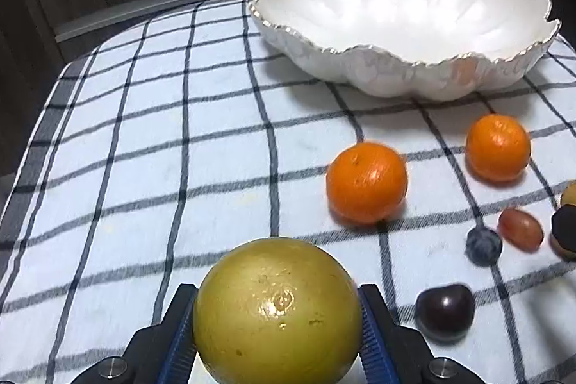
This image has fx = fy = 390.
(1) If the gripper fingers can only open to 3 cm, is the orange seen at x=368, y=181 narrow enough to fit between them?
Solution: Nope
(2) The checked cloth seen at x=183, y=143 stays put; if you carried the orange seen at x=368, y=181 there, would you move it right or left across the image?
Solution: Left
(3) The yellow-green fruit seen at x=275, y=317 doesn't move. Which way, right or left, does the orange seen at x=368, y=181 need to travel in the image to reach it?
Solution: Left
